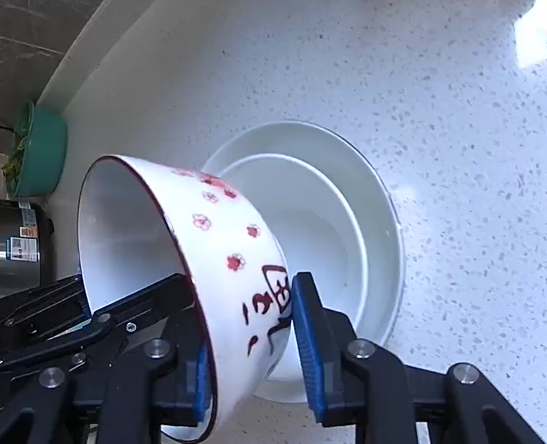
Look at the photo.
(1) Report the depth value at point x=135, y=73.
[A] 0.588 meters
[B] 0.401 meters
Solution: B
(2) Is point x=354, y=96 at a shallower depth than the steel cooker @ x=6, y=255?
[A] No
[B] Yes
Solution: B
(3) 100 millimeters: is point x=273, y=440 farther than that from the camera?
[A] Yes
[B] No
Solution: A
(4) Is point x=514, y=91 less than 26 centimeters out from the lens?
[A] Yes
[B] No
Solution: A
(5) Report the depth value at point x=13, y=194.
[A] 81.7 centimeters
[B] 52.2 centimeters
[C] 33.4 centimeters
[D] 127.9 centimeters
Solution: B
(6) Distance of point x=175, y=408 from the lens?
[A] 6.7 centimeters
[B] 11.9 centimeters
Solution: A
